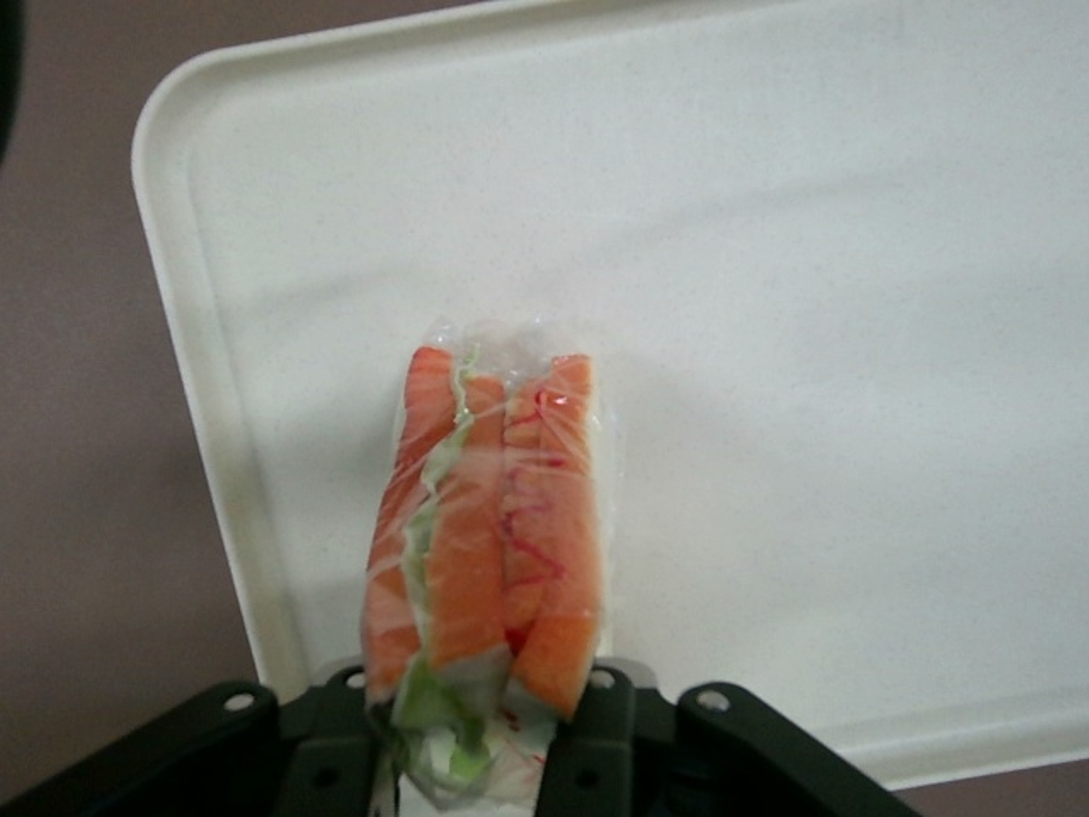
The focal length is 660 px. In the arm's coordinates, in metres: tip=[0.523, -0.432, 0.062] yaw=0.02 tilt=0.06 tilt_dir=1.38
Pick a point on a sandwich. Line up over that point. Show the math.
Sandwich: at (485, 545)
Spot straight below the gripper: (500, 628)
Gap right in the image ≈ 0.001 m
Gap up in the image ≈ 0.035 m
Image right, in the arm's axes = (cos(yaw), sin(yaw)) = (cos(0.02), sin(0.02)) = (1.000, 0.020)
Image up, in the arm's axes = (-sin(yaw), cos(yaw)) = (-0.020, 1.000)
Move = gap right · image right + gap up · image up = 0.001 · (1.000, 0.020) + 0.035 · (-0.020, 1.000) = (0.000, 0.035) m
New position = tip + move = (0.523, -0.432) + (0.000, 0.035) = (0.523, -0.397) m
Length of the move = √(0.000² + 0.035²) = 0.035 m
Lined up already (within 0.02 m)? 0.035 ≥ 0.02, so no
